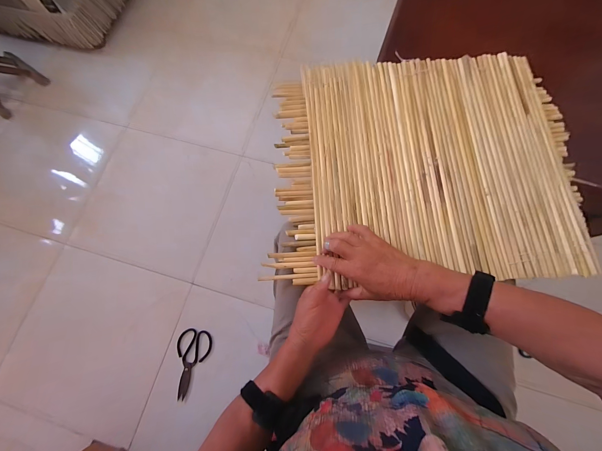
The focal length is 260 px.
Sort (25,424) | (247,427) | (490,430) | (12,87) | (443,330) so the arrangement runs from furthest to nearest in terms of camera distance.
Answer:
(12,87) > (25,424) > (443,330) > (247,427) > (490,430)

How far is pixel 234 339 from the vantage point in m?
0.83

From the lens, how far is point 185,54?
3.547ft

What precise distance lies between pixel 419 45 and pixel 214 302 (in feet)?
2.84

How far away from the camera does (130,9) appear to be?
3.595 feet

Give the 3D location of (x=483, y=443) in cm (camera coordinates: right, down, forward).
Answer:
(15.1, 18.2, 21.7)

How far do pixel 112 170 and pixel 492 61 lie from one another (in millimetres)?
1204

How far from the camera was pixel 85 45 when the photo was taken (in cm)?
101.0

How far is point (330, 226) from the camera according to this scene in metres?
0.43

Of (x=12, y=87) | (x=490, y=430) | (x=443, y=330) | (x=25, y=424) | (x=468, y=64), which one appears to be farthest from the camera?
(x=12, y=87)

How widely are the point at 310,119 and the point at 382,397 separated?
0.44 m

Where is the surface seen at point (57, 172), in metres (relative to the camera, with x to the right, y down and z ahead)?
(-1.274, -0.278, 1.367)

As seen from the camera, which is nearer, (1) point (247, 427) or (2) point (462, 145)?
(1) point (247, 427)

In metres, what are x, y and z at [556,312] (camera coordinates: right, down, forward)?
(0.259, 0.088, 0.266)

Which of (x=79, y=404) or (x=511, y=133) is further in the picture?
(x=79, y=404)

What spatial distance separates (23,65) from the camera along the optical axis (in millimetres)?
1058

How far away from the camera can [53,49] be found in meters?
1.07

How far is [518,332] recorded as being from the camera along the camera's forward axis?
27.0 centimetres

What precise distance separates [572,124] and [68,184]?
6.784 ft

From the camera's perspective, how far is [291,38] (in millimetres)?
1041

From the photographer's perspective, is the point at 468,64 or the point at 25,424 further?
the point at 25,424

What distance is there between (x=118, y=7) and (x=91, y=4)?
0.12m

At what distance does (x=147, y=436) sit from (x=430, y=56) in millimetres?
1192
